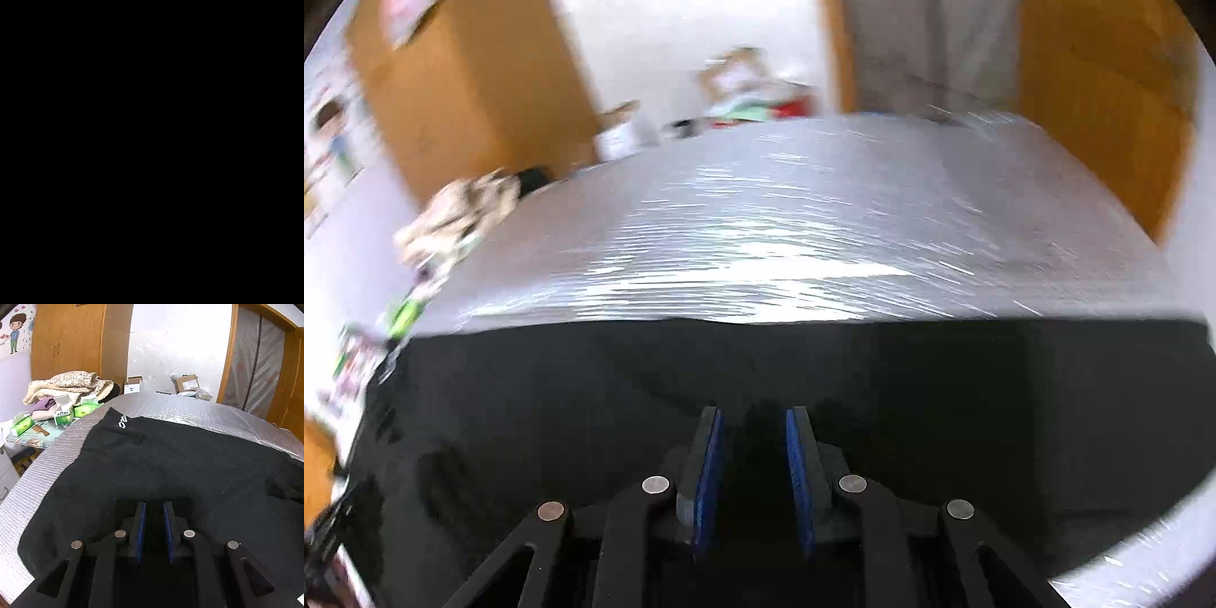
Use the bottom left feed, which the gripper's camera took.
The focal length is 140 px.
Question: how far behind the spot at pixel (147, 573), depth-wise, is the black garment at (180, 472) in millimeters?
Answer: 90 mm

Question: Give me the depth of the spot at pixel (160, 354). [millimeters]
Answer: 1145 mm

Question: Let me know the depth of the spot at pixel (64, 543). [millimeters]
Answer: 89 mm

